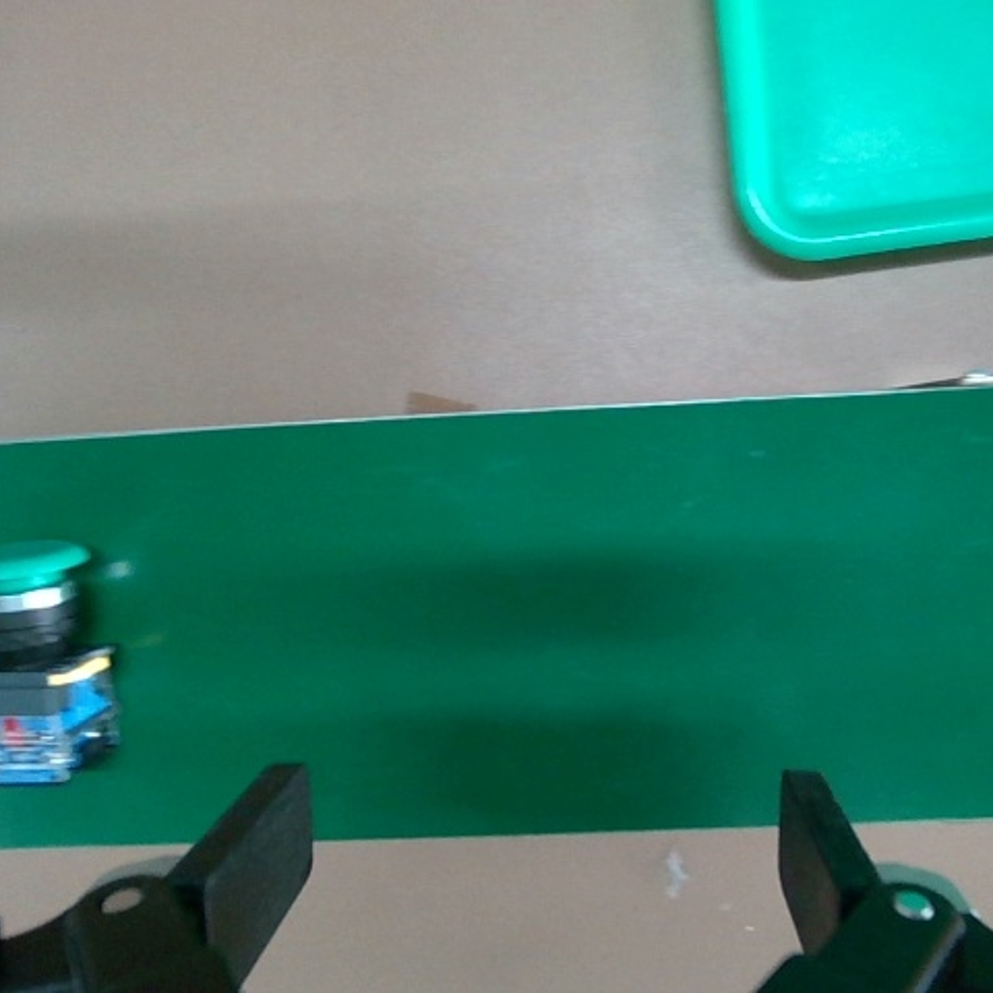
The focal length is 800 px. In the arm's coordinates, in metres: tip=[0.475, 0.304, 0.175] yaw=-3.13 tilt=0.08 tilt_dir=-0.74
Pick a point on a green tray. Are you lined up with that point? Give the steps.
Green tray: at (896, 123)
Spot straight below the gripper: (588, 655)
Error right in the picture: about 0.122 m
Error up in the picture: about 0.199 m
Picture right, in the arm's axes = (cos(yaw), sin(yaw)) = (cos(-3.13), sin(-3.13)) = (-1.000, -0.012)
Picture up, in the arm's axes = (-sin(yaw), cos(yaw)) = (0.012, -1.000)
Move = error right * picture right + error up * picture up = 0.122 * (-1.000, -0.012) + 0.199 * (0.012, -1.000) = (-0.120, -0.200) m
Target = tip + move = (0.475, 0.304) + (-0.120, -0.200) = (0.355, 0.104) m
Length of the move = sqrt((-0.120)^2 + (-0.200)^2) = 0.233 m
Lined up (within 0.02 m)? 0.233 >= 0.02, so no
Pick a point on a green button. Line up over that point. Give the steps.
Green button: at (1, 569)
Spot straight below the gripper: (588, 655)
Error right in the picture: about -0.191 m
Error up in the picture: about 0.034 m
Picture right, in the arm's axes = (cos(yaw), sin(yaw)) = (cos(-3.13), sin(-3.13)) = (-1.000, -0.012)
Picture up, in the arm's axes = (-sin(yaw), cos(yaw)) = (0.012, -1.000)
Move = error right * picture right + error up * picture up = -0.191 * (-1.000, -0.012) + 0.034 * (0.012, -1.000) = (0.191, -0.032) m
Target = tip + move = (0.475, 0.304) + (0.191, -0.032) = (0.666, 0.272) m
Length of the move = sqrt(0.191^2 + (-0.032)^2) = 0.194 m
Lined up before the move (within 0.02 m)? 0.194 >= 0.02, so no
